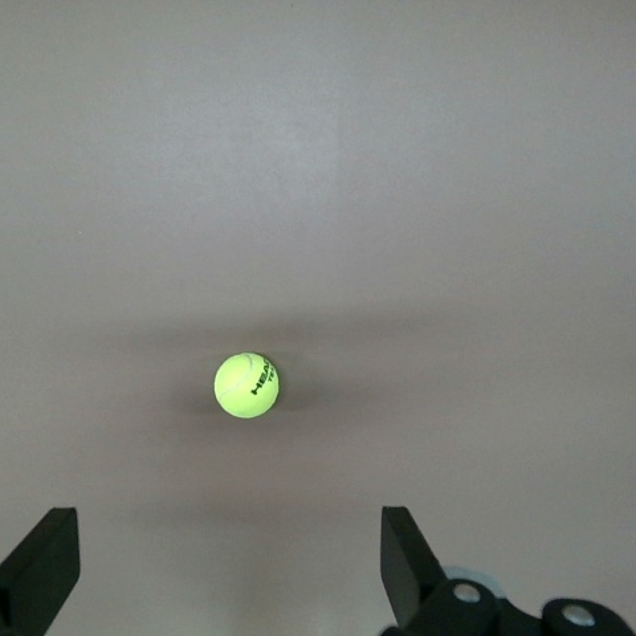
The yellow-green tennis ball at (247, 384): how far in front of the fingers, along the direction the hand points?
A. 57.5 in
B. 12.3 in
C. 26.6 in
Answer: B
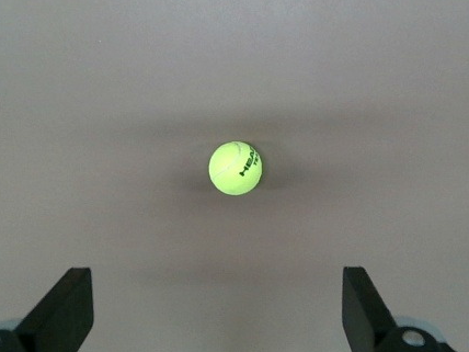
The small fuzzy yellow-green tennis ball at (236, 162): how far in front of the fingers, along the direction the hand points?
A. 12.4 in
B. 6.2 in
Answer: A
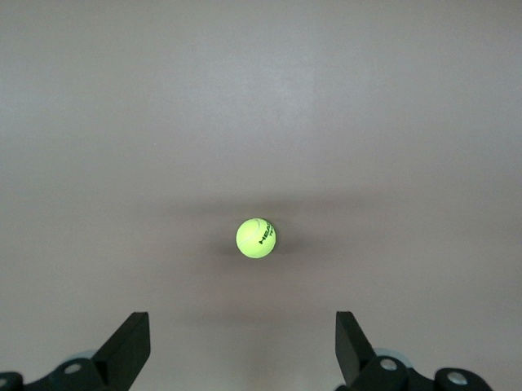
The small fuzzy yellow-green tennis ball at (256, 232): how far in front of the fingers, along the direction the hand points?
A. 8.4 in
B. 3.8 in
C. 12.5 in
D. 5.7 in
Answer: C
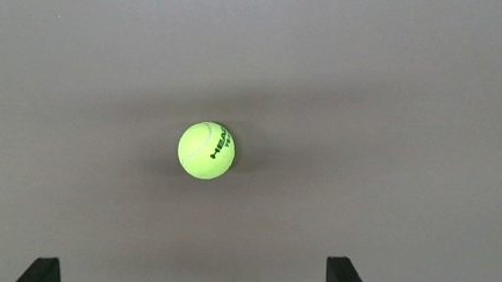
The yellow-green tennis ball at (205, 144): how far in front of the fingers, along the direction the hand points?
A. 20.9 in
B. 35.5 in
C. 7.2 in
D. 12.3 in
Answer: D
